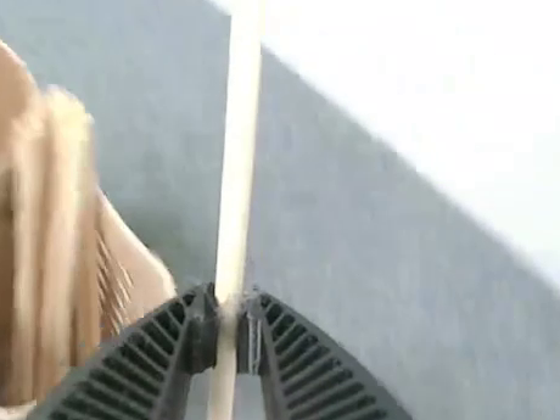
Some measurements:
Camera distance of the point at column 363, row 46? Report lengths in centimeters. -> 49.1 cm
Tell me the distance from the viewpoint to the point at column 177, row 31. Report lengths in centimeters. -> 50.1 cm
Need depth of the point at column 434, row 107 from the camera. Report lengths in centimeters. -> 48.6 cm
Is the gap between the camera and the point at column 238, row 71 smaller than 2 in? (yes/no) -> no
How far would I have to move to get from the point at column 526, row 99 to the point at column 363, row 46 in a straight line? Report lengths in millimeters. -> 143 mm
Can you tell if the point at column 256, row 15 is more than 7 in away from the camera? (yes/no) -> no
